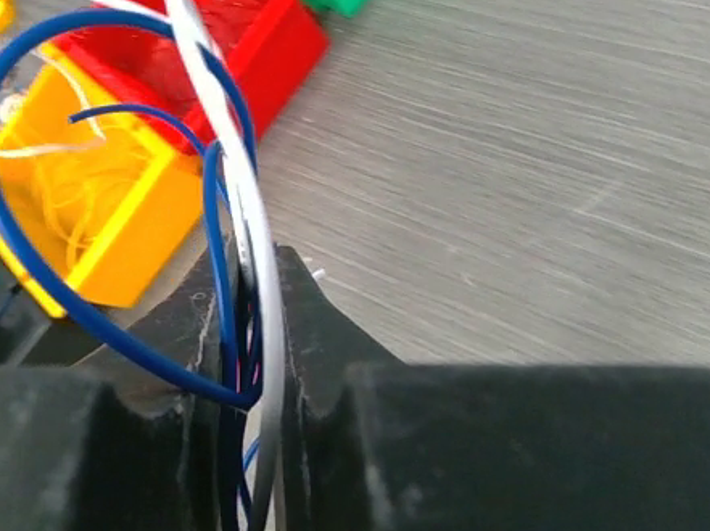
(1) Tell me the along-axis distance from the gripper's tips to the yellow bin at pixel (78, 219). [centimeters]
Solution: 21.6
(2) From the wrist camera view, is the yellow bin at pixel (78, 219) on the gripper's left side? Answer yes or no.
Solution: Yes.
